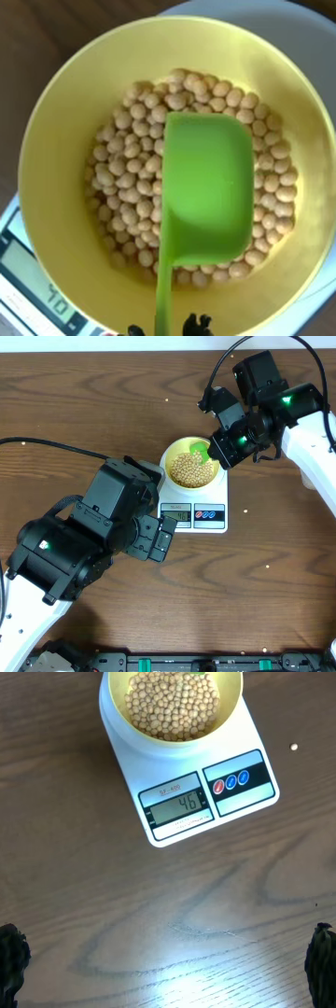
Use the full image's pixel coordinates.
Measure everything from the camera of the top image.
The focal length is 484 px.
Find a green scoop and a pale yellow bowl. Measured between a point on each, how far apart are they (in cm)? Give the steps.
Green scoop: pixel (204, 189), depth ≈ 11.9 cm
Pale yellow bowl: pixel (66, 143), depth ≈ 20.4 cm
Difference in the image plane ≈ 5.3 cm
Depth difference = 20.4 - 11.9 = 8.5 cm
Total distance = √(difference in the image plane² + depth difference²) = √(5.3² + 8.5²) = 10.0 cm
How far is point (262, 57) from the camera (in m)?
0.168
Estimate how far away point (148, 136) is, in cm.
20.9
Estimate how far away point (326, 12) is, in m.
0.233
